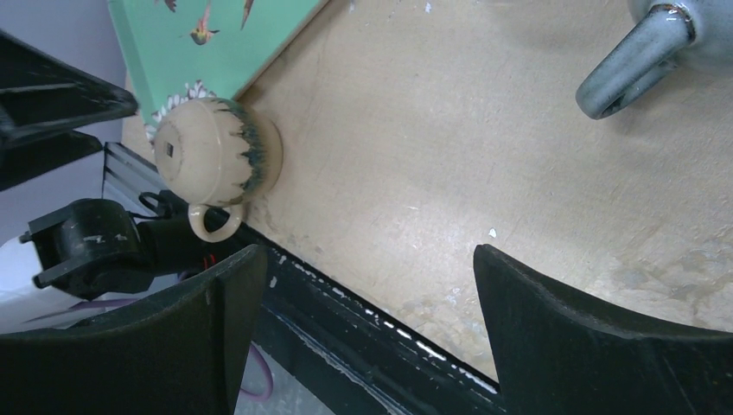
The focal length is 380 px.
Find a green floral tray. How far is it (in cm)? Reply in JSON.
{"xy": [200, 45], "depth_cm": 42.2}
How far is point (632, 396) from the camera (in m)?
0.061
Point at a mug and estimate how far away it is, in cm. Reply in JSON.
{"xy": [217, 144], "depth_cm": 30.6}
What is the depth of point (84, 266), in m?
0.315
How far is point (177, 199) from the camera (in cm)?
47.2
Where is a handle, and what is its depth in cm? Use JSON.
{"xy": [634, 67], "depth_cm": 14.6}
